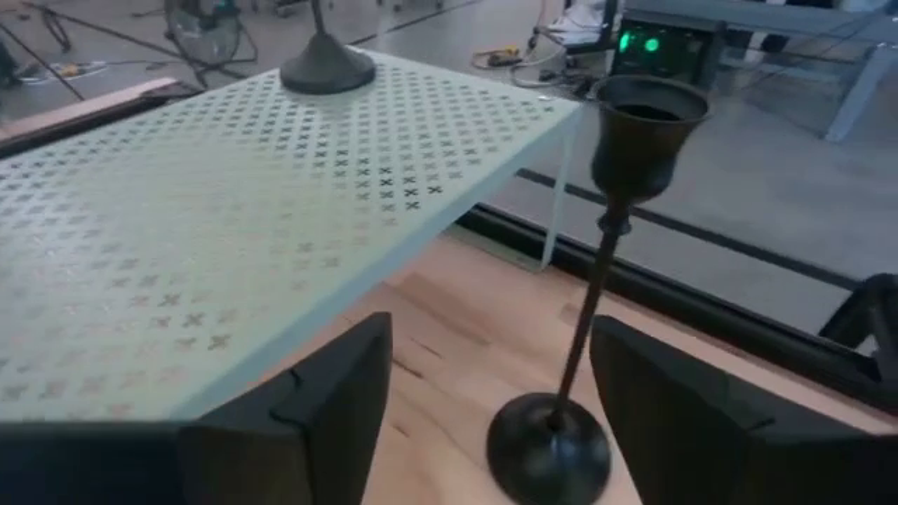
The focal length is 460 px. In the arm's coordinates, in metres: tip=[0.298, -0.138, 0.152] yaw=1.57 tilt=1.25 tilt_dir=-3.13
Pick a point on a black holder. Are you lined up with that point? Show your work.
Black holder: at (547, 441)
Where the gripper would land if lowered vertically: (490, 405)
Gap right in the image ≈ 0.038 m
Gap up in the image ≈ 0.054 m (measured parallel to the ground, though from here the point appears below the landing spot)
Image right, in the arm's axes = (cos(yaw), sin(yaw)) = (cos(1.57), sin(1.57)) = (0.001, 1.000)
Image up, in the arm's axes = (-sin(yaw), cos(yaw)) = (-1.000, 0.001)
Move = gap right * image right + gap up * image up = 0.038 * (0.001, 1.000) + 0.054 * (-1.000, 0.001) = (-0.054, 0.038) m
New position = tip + move = (0.298, -0.138) + (-0.054, 0.038) = (0.244, -0.100) m
Distance to move = sqrt((-0.054)^2 + 0.038^2) = 0.066 m
Lined up (within 0.02 m)? 0.066 >= 0.02, so no
